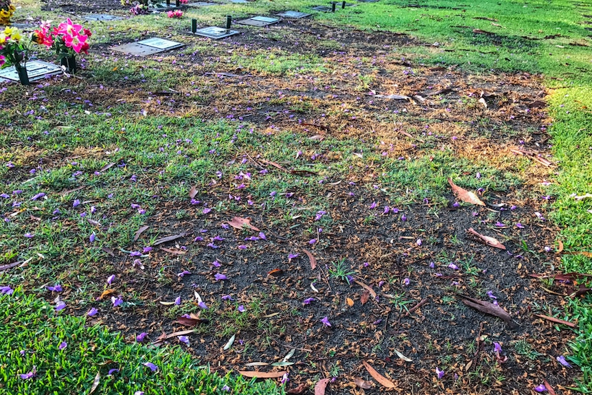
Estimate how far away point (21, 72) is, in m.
4.299
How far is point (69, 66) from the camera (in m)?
4.746
